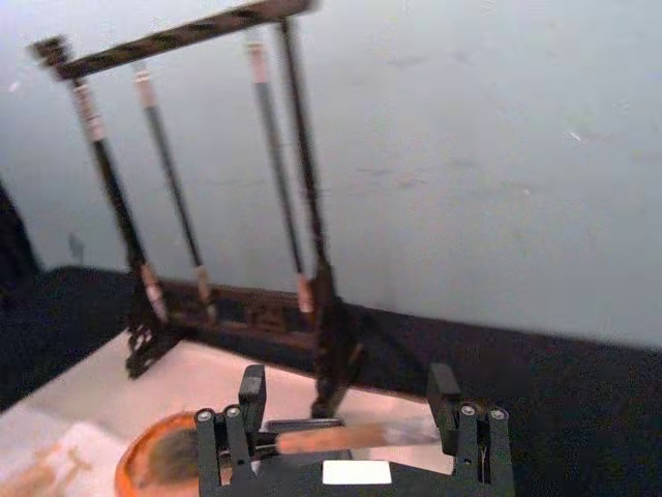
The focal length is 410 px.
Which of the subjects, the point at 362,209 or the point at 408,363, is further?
the point at 362,209

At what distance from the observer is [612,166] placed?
0.345 meters

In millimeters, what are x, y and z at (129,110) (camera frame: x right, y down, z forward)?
(-298, -208, 607)

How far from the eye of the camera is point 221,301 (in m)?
0.449

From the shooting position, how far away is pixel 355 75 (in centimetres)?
41.9

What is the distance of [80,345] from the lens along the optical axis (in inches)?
22.62

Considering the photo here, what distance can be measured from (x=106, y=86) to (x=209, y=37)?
0.395m

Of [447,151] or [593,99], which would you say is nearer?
[593,99]

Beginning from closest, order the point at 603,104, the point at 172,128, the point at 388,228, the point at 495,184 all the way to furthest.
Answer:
the point at 603,104
the point at 495,184
the point at 388,228
the point at 172,128

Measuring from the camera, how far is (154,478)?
319 mm

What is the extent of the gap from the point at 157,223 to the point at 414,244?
1.480ft

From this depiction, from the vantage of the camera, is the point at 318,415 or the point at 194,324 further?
the point at 194,324

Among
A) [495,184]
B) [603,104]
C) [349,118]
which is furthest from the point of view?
[349,118]

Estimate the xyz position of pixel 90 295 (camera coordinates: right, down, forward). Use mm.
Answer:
(-431, 85, 733)

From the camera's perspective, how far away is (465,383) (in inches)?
14.89

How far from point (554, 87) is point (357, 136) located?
7.58 inches

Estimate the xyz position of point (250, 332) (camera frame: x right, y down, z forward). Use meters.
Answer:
(-0.082, 0.089, 0.431)

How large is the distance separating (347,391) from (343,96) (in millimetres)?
306

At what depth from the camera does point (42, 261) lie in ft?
3.278

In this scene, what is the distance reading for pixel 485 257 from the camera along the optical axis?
0.436m

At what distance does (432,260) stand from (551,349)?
150 millimetres

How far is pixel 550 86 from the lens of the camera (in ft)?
1.122

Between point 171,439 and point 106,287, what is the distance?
1.739ft
